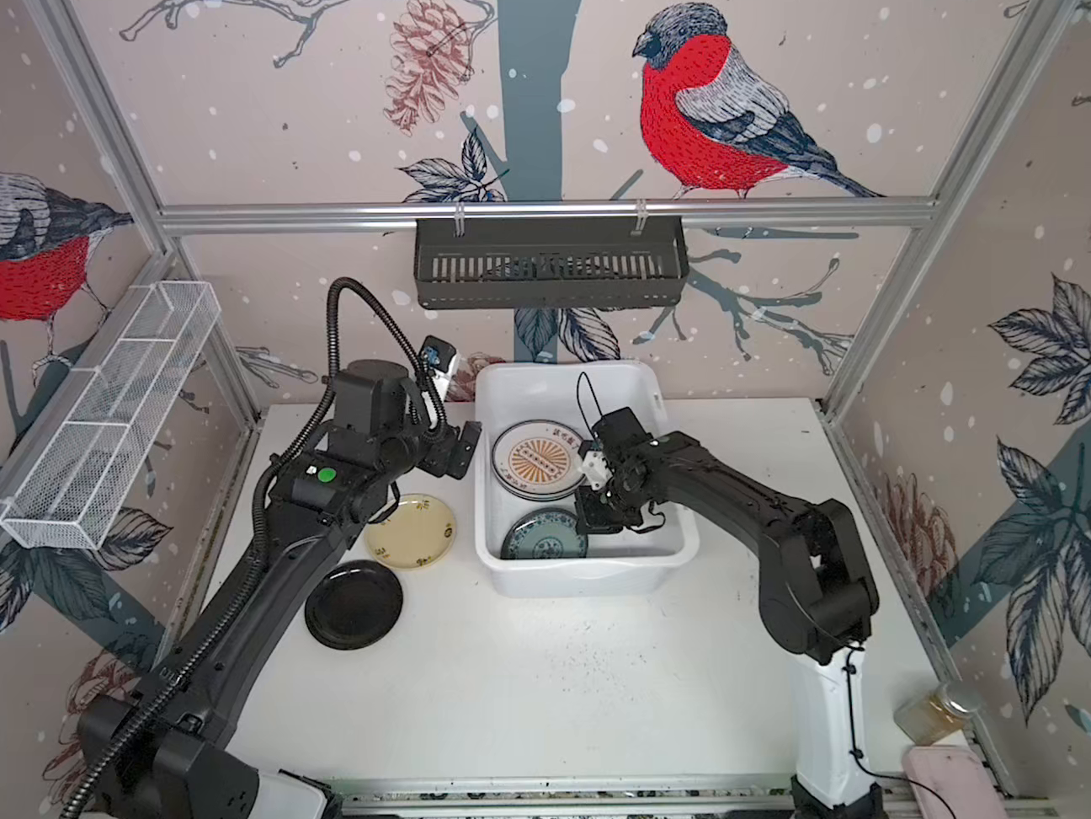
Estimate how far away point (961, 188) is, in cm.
89.5
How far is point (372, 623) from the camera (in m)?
0.93
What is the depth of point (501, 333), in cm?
115.0
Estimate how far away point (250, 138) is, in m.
0.89
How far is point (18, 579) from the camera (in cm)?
71.2
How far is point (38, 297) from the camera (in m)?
0.74
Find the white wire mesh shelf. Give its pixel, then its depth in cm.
(61, 502), 70.6 cm
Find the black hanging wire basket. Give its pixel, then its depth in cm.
(496, 263), 108.0 cm
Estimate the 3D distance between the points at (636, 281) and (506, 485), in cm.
40.1
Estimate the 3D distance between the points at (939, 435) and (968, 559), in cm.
18.9
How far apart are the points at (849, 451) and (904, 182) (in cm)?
50.2
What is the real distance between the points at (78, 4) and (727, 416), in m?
1.18
